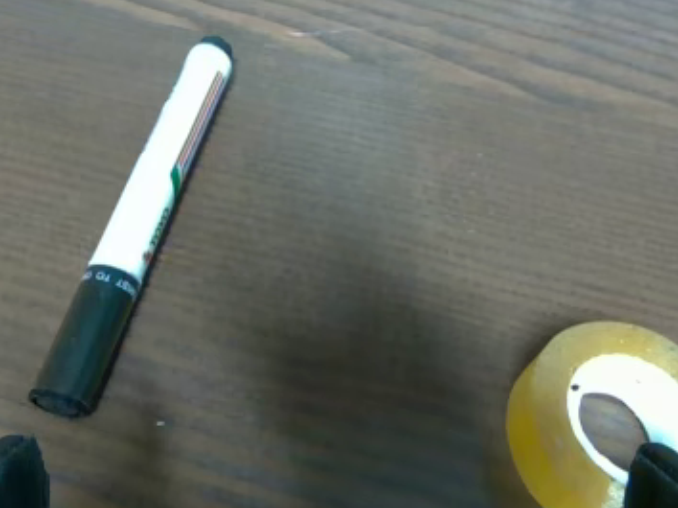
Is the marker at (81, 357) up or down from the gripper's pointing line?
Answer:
Down
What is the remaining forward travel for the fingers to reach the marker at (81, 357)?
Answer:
6.1 cm
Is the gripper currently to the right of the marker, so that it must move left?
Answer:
Yes
